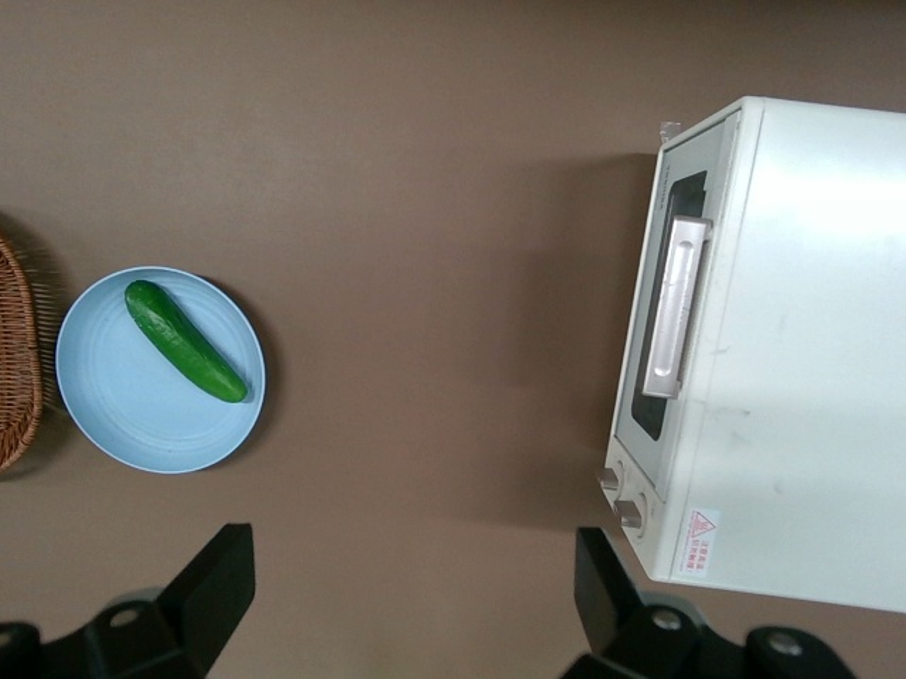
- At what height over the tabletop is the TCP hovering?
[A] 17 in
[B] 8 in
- A
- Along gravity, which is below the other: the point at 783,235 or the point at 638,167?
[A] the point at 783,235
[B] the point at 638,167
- B
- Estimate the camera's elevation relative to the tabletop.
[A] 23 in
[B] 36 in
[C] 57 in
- A
